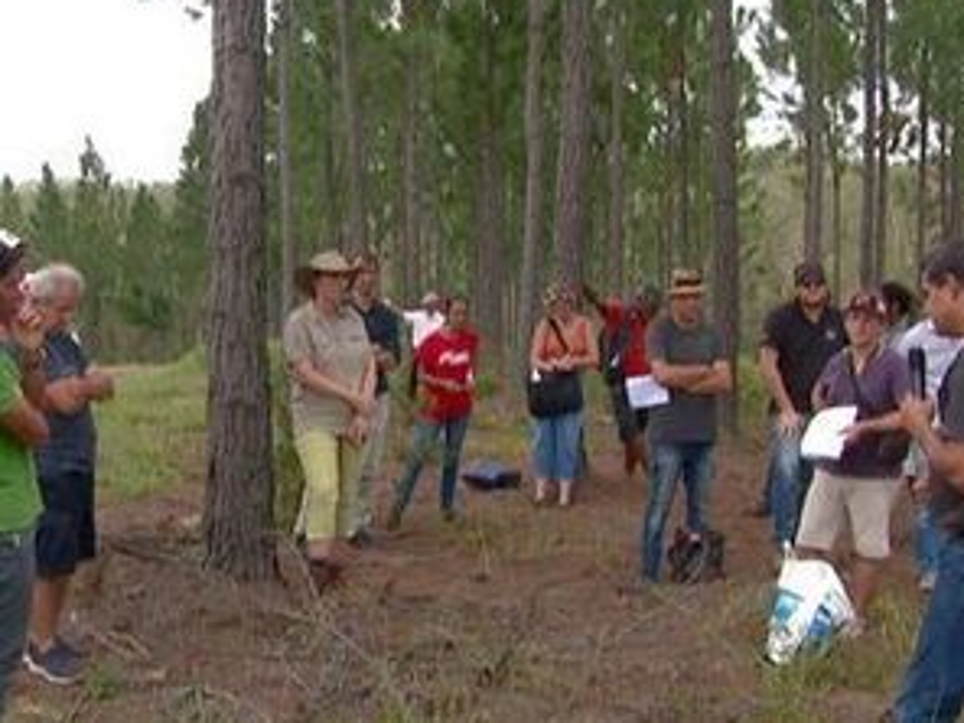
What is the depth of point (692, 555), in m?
8.469
